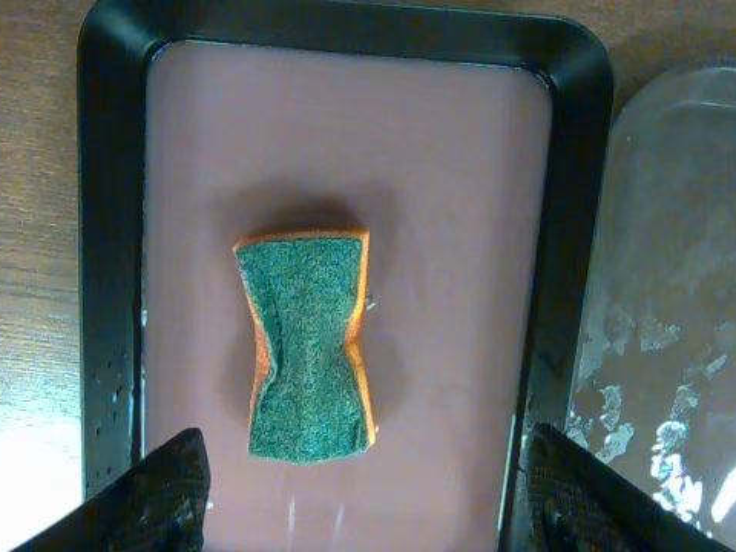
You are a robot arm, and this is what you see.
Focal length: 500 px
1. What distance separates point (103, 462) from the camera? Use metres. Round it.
approx. 0.20 m
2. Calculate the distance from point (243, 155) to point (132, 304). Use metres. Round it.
approx. 0.08 m
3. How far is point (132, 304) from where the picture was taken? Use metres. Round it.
approx. 0.22 m
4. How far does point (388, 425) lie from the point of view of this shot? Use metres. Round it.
approx. 0.23 m
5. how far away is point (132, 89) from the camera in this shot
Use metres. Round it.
approx. 0.20 m
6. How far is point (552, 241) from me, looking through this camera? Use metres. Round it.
approx. 0.21 m
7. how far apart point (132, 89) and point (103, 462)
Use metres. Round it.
approx. 0.15 m
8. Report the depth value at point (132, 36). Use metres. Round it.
approx. 0.19 m
